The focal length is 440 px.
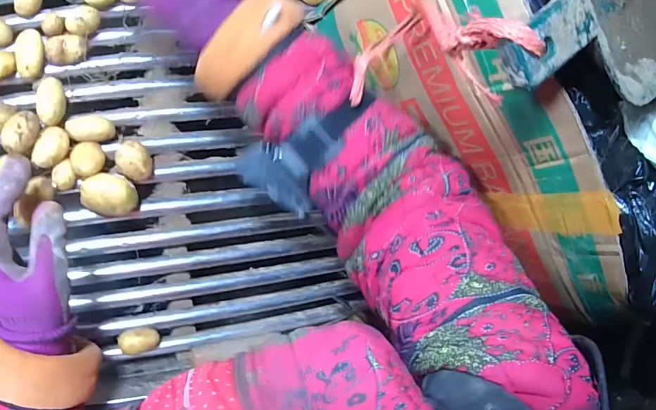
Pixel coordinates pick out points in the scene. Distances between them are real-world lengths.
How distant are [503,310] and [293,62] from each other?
0.214 metres

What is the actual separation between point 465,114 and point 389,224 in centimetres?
11.4

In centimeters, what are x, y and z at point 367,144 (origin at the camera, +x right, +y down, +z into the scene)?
(3.0, -4.4, 31.7)

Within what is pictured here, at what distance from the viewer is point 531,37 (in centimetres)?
18.5

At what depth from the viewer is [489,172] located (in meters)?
0.354

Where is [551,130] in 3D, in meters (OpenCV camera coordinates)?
(0.165, -0.054, 0.281)

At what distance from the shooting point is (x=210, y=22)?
285 mm

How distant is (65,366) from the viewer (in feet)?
0.819

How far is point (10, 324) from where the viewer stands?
0.234m

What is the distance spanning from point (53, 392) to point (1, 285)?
8.5cm

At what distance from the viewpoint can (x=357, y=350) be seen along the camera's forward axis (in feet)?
0.790

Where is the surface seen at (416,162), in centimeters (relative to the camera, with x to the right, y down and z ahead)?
(6.6, -3.1, 31.5)

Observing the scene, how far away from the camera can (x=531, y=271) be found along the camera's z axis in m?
0.391

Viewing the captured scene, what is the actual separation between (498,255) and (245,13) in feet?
0.763

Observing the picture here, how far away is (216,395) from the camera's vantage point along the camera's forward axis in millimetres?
247

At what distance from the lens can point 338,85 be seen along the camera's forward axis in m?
0.314

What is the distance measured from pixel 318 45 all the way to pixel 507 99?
0.471 ft

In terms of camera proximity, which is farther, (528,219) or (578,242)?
(528,219)

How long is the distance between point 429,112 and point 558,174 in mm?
126
